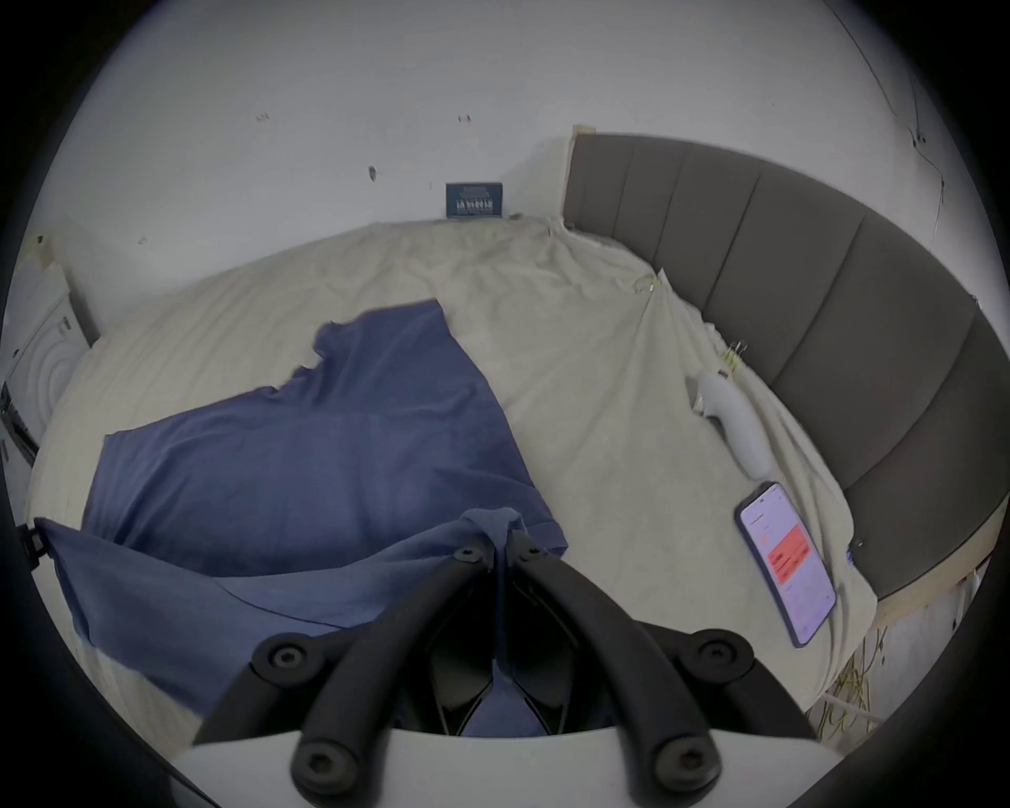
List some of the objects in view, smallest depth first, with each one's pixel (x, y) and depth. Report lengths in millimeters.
- white handheld device: [717, 397], 256 mm
- dark blue box: [463, 200], 782 mm

